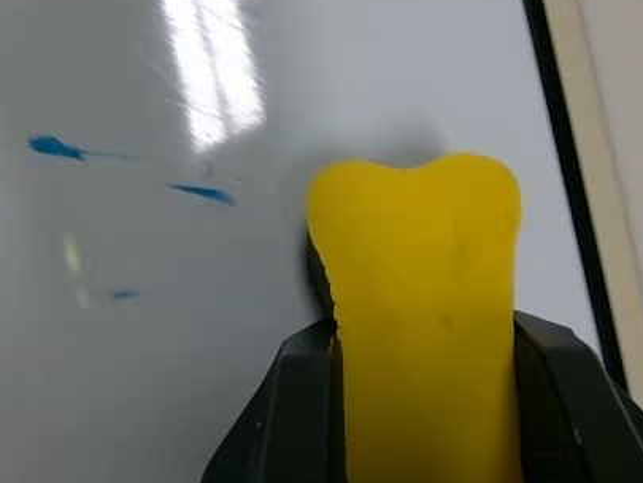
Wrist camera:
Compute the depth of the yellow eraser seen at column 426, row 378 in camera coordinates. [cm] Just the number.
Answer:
8.3
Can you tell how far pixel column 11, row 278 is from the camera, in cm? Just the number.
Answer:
10.0
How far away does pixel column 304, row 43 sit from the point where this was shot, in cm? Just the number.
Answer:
11.0
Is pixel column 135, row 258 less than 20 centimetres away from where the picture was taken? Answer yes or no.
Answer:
Yes
